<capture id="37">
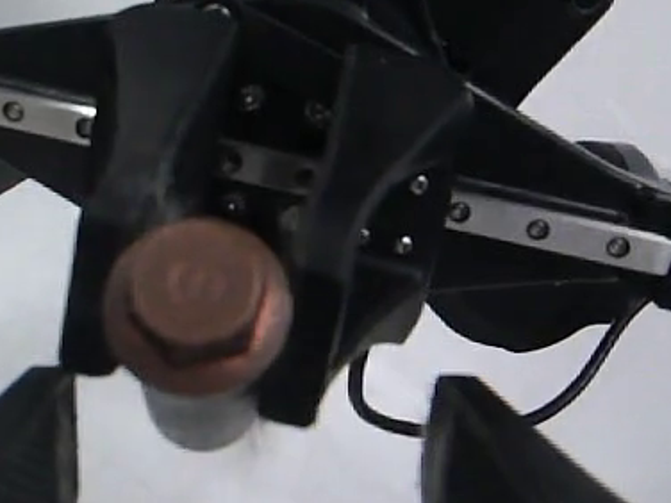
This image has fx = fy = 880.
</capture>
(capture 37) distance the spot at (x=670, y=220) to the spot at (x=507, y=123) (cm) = 3.5
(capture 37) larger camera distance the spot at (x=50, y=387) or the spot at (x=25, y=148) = spot at (x=25, y=148)
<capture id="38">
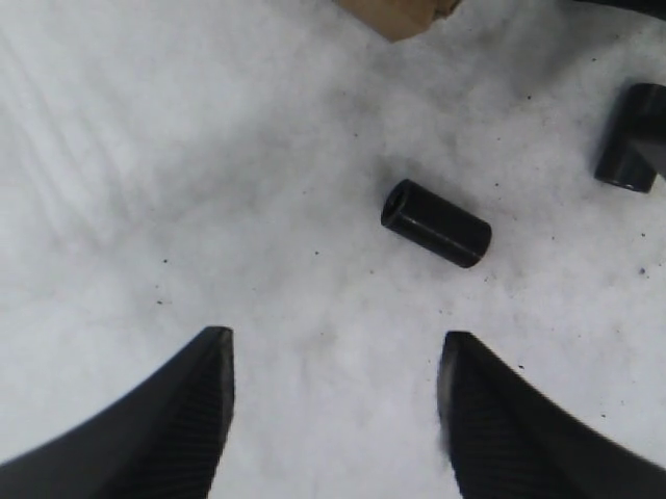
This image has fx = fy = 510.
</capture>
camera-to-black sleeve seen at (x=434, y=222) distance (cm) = 16.0
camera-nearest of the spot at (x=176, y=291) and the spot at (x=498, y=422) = spot at (x=498, y=422)
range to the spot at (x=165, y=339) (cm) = 17.4
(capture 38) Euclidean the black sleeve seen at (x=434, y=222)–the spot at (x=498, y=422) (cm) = 8.2
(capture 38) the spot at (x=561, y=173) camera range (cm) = 17.8
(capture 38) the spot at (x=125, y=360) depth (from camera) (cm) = 17.5
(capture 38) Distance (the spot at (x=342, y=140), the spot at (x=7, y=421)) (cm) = 14.7
